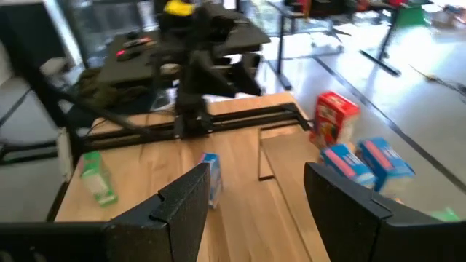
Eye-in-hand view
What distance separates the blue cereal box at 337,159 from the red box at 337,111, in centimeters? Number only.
13.6
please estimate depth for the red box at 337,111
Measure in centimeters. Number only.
43.8
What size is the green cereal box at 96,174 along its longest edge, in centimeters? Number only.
14.1
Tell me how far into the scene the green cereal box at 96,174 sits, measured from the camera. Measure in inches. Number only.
20.9
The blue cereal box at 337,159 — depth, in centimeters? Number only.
33.4
